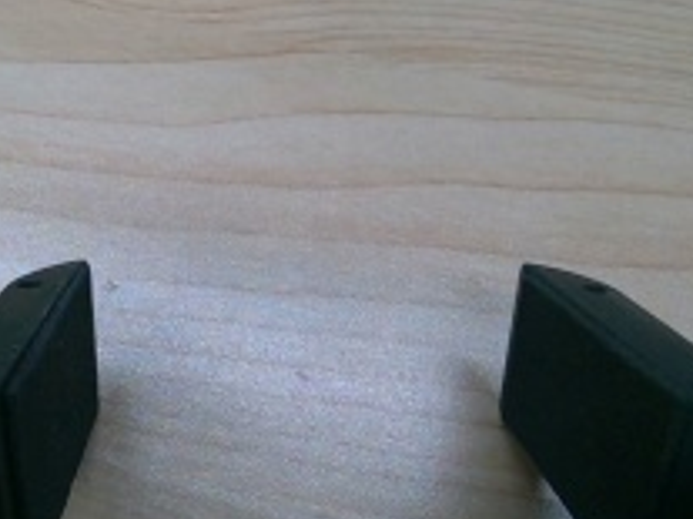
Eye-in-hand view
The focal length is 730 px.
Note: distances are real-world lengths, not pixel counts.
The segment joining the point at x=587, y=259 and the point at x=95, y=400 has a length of 0.084 meters.
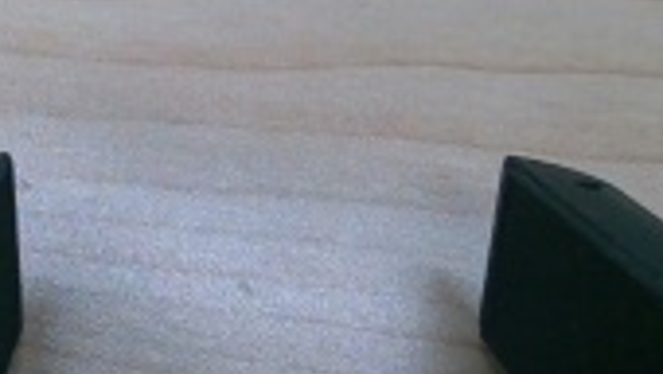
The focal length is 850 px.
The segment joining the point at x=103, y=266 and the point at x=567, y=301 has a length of 0.058 meters.
